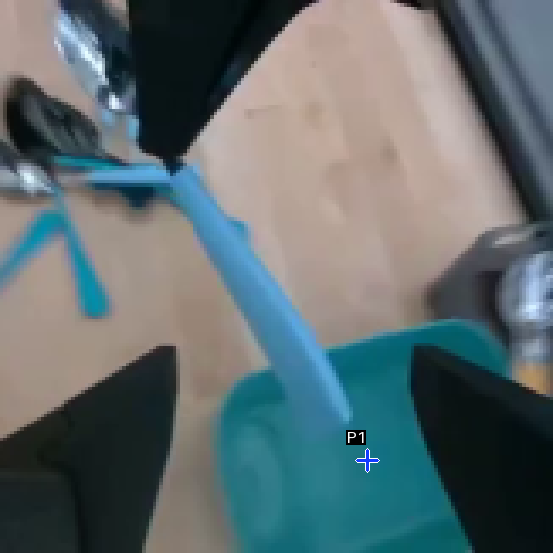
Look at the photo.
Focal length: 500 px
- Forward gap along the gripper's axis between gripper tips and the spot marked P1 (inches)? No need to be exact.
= 8
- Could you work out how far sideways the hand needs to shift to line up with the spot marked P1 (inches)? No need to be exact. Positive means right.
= +3
